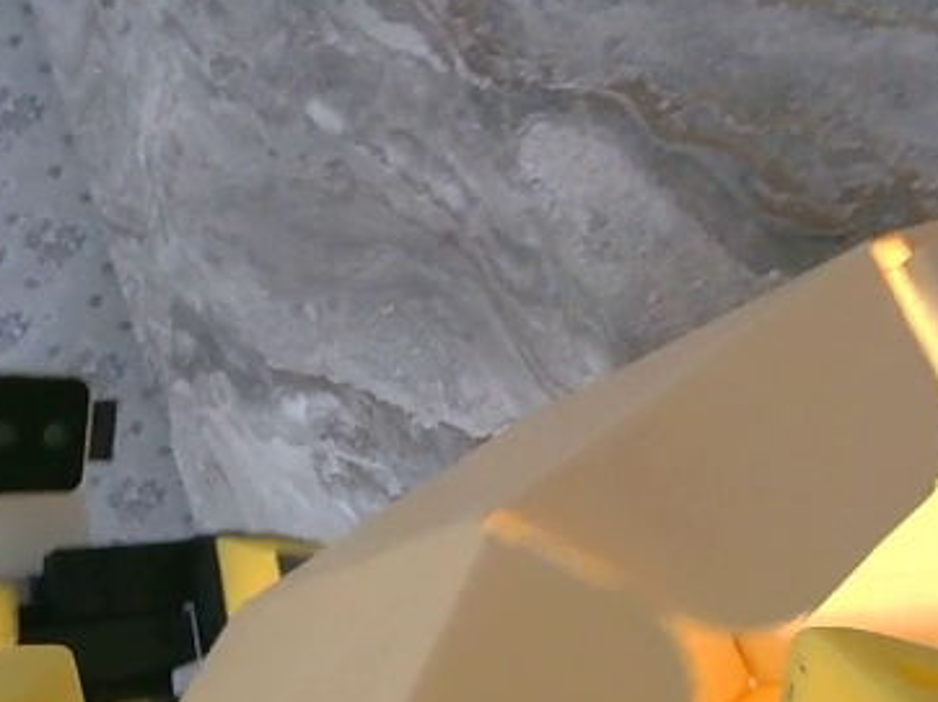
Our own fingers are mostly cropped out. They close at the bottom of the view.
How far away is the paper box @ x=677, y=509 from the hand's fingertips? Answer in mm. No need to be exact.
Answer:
I'd put it at 62 mm.
